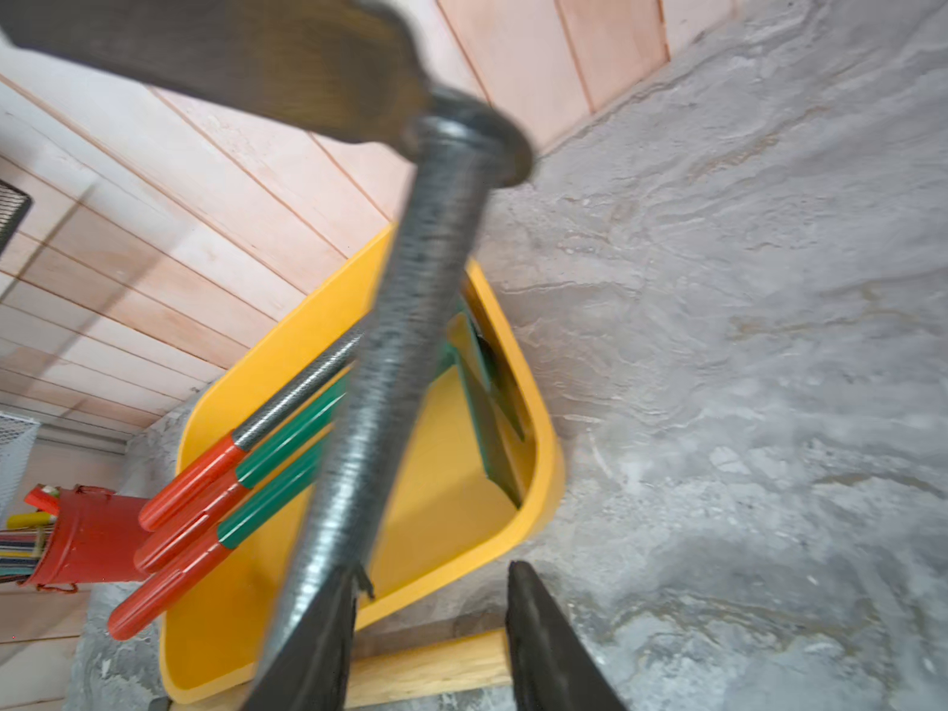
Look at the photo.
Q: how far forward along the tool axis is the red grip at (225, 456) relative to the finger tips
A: 21.3 centimeters
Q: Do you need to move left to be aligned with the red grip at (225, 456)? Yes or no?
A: Yes
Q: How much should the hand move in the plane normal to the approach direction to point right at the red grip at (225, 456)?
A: Left by 18.2 centimeters, then down by 14.0 centimeters
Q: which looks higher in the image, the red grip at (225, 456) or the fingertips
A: The red grip at (225, 456)
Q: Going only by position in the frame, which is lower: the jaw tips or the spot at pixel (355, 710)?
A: The spot at pixel (355, 710)
